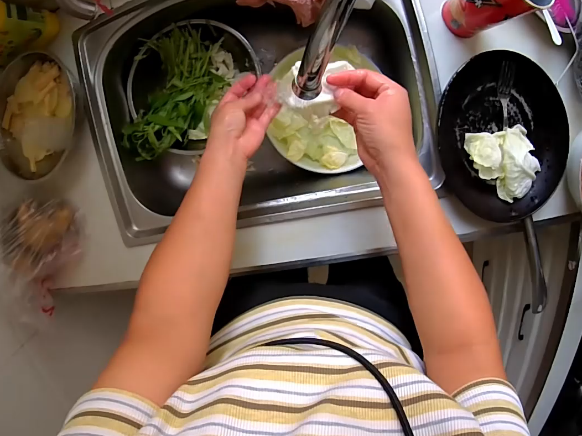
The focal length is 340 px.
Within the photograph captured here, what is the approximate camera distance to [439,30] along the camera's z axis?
0.432 metres

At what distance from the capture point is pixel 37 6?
0.380 m

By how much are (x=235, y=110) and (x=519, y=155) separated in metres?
0.430

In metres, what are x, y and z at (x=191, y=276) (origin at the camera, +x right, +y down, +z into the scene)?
(-0.103, 0.061, 0.339)

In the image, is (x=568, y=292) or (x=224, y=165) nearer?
(x=224, y=165)

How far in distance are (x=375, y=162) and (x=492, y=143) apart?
0.259 meters

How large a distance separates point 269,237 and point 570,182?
1.812 feet

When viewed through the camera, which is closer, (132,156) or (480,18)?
(480,18)

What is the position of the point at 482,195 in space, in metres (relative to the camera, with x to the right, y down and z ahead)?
(0.317, -0.042, 0.496)

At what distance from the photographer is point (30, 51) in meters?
0.411

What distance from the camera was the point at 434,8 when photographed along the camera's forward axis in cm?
42.0

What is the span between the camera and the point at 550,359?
0.616m

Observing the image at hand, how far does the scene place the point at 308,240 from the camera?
0.546 m

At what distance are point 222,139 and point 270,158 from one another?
0.259 meters

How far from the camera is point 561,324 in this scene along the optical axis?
0.576 m

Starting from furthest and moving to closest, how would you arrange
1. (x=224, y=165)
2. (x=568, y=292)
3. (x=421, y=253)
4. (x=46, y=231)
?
(x=568, y=292) > (x=46, y=231) > (x=224, y=165) > (x=421, y=253)

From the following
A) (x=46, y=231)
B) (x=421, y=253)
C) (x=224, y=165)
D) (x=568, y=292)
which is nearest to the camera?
(x=421, y=253)

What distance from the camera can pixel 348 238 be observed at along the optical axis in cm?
54.6

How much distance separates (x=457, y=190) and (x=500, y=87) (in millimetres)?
190

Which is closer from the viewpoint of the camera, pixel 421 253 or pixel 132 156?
pixel 421 253

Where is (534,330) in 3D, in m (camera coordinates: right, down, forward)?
(0.718, 0.302, 0.755)

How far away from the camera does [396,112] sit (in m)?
0.318

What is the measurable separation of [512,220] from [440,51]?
0.295 m
